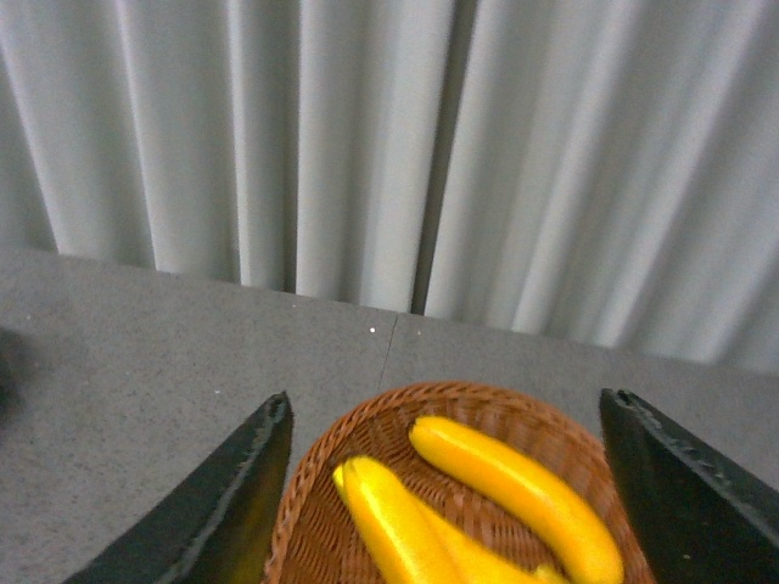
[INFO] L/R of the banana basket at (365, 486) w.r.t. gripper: left
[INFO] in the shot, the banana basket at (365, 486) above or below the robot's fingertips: below
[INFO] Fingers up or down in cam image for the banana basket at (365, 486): down
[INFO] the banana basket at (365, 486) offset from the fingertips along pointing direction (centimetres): 12.8
